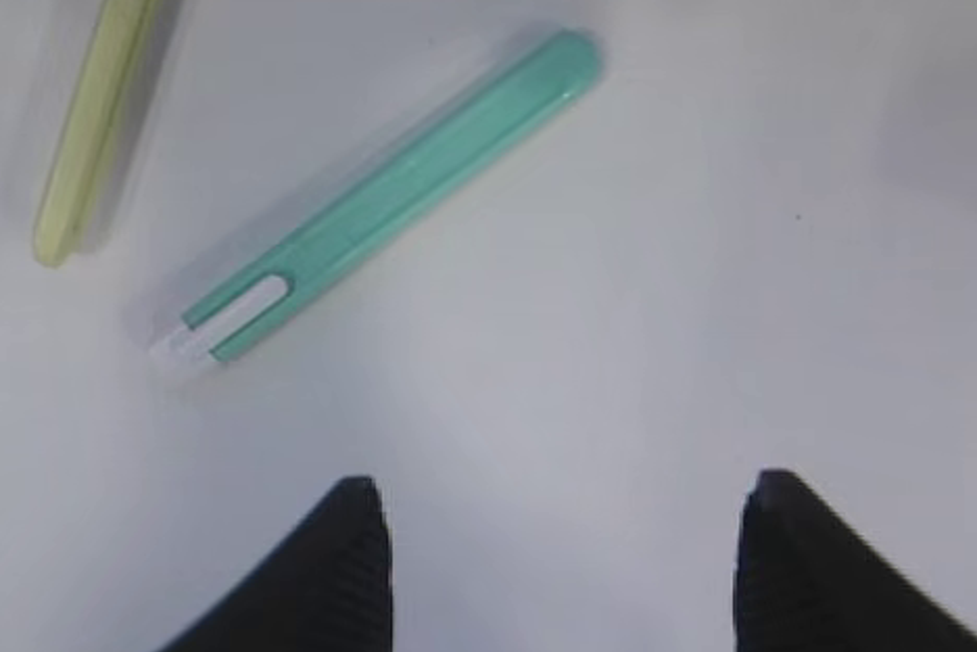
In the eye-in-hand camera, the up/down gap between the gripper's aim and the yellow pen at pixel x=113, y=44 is 0.03m up.
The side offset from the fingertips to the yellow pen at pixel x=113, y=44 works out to 0.10m left.
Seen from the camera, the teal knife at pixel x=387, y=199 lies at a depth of 0.25m.
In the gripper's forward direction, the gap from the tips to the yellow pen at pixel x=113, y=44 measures 0.13m.
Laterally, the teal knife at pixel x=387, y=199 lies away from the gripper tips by 0.04m left.
